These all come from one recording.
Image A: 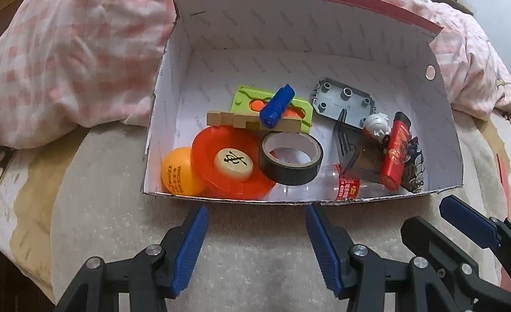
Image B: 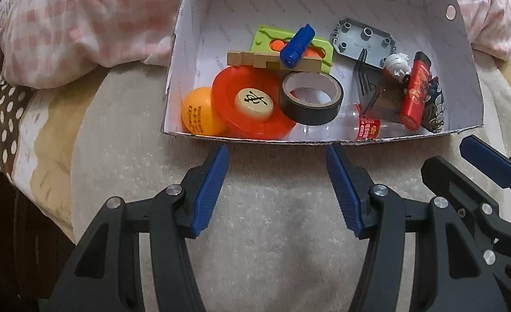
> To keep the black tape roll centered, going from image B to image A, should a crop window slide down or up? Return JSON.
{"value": "down"}
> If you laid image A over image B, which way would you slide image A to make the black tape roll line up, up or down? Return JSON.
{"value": "up"}
